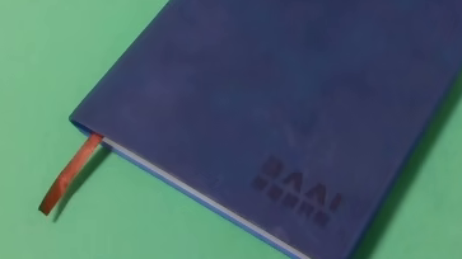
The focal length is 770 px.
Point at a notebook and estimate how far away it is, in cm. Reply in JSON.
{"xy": [298, 73], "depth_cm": 39.6}
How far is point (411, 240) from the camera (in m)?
0.36
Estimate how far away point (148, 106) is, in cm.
38.7
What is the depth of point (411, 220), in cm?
36.5
